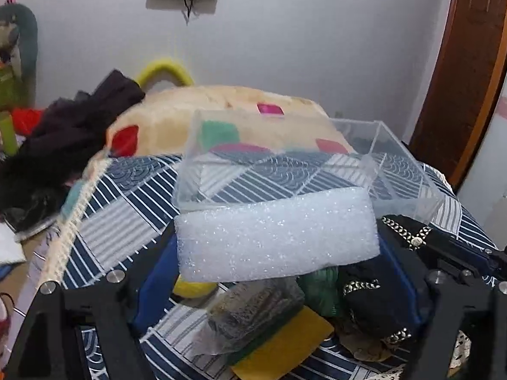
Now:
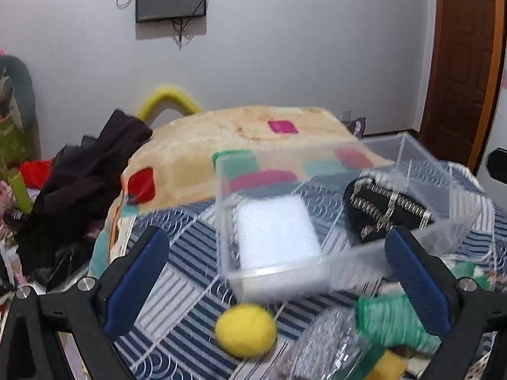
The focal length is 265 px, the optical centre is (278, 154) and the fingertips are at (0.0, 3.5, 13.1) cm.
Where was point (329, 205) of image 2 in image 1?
[297, 175]
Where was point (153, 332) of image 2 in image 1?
[103, 262]
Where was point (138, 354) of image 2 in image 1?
[84, 280]
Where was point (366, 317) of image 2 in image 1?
[308, 279]
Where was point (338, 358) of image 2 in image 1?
[269, 311]
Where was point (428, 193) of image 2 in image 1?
[397, 184]
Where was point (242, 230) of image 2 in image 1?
[207, 184]
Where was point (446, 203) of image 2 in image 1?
[413, 195]
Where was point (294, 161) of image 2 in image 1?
[273, 137]
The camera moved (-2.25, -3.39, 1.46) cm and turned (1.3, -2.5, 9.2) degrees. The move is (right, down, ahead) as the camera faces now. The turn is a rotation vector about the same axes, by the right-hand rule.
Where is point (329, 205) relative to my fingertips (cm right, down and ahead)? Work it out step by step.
Match in image 1: (297, 175)
Lens distortion: small
With the camera's turn undone = (297, 175) rotated by (-1.3, 2.5, -9.2) degrees = (312, 177)
Parallax in y = 177 - 205 = -28 px
Pixels from centre = 177 - 154 = 23 px
Depth = (focal length * move down - pixels from centre * move ahead) / parallax = (265 * (-3.39) - 23 * 1.46) / (-28) = (-898.35 - 33.58) / (-28) = -931.93 / (-28) = 33.3 cm
Right of the camera ≈ 6.7 cm
Down from the camera ≈ 6.6 cm
From the fingertips = (right, down, depth) - fingertips = (6.7, 6.6, 33.3) - (0.0, 3.5, 13.1) = (6.7, 3.1, 20.2) cm
Would closing now pinch that exact spot? no
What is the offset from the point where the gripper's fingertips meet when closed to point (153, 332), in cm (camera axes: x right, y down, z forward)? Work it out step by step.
Match in image 1: (103, 262)
Lens distortion: too large to triangulate
Estimated depth ≈ 18.3 cm
Right of the camera ≈ -11.5 cm
Down from the camera ≈ 16.5 cm
From the fingertips = (right, down, depth) - fingertips = (-11.5, 16.5, 18.3) - (0.0, 3.5, 13.1) = (-11.5, 13.0, 5.2) cm
Would closing now pinch that exact spot? no
